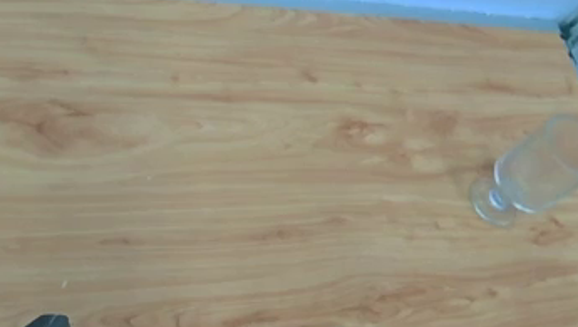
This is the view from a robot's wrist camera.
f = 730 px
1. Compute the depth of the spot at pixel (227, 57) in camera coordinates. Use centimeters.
Its depth is about 72.6cm.
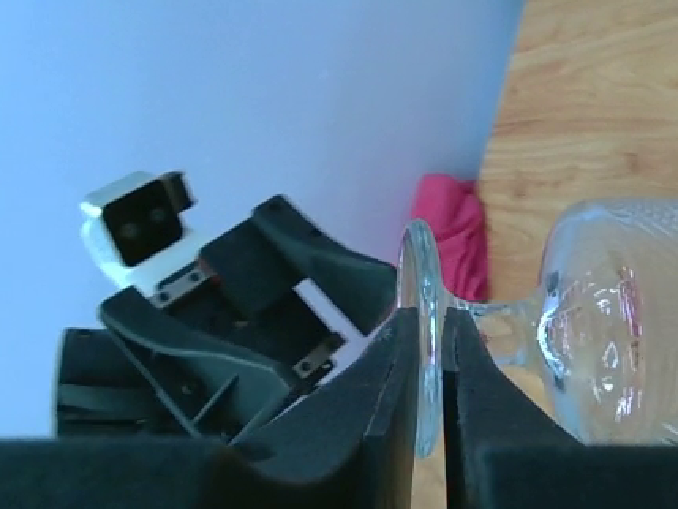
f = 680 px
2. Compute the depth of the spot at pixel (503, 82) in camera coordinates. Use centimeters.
Its depth is about 91.3cm.
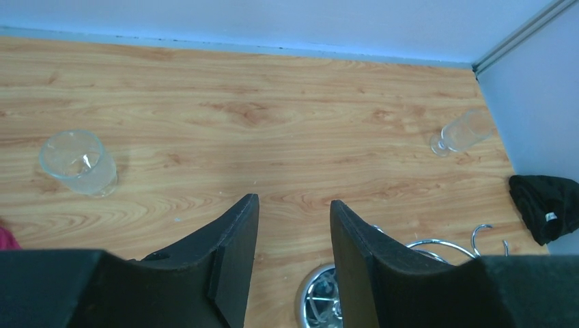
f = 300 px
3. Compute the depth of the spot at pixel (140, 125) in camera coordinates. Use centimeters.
Its depth is about 51.7cm.
